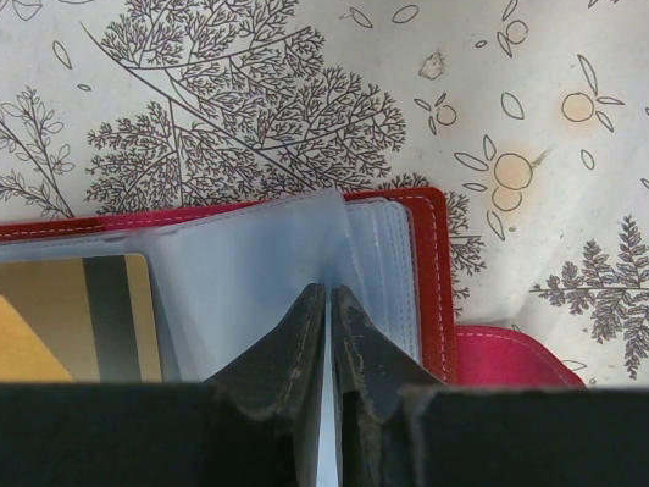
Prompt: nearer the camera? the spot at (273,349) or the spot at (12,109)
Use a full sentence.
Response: Between the spot at (273,349) and the spot at (12,109), the one closer to the camera is the spot at (273,349).

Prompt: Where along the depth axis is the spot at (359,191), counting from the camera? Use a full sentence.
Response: The estimated depth of the spot at (359,191) from the camera is 15.2 cm.

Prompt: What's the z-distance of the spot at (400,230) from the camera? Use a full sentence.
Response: The spot at (400,230) has a depth from the camera of 15.0 cm.

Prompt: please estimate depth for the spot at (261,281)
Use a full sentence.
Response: The camera is separated from the spot at (261,281) by 15.0 cm.

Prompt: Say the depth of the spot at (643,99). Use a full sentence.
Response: Measured from the camera, the spot at (643,99) is 14.0 cm away.

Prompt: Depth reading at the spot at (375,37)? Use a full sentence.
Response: The camera sees the spot at (375,37) at a depth of 14.4 cm.

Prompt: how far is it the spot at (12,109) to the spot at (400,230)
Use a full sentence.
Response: The straight-line distance between the spot at (12,109) and the spot at (400,230) is 12.2 cm.

